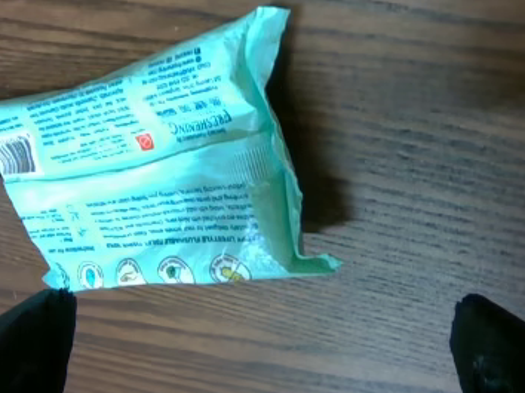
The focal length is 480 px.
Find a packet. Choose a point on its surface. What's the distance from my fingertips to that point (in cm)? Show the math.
Where the fingertips would meet: pixel (264, 317), depth ~ 9.5 cm
Packet: pixel (143, 157), depth ~ 14.3 cm
Forward = object depth - fingertip depth = 14.3 - 9.5 = 4.8 cm
Right of the fingertips ~ -3.6 cm
Down from the fingertips ~ -3.0 cm
Total distance = sqrt(forward**2 + right**2 + down**2) = sqrt(4.8**2 + (-3.6)**2 + (-3.0)**2) = 6.7 cm
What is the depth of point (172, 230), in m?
0.148
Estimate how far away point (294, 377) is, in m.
0.190
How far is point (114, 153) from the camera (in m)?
0.147
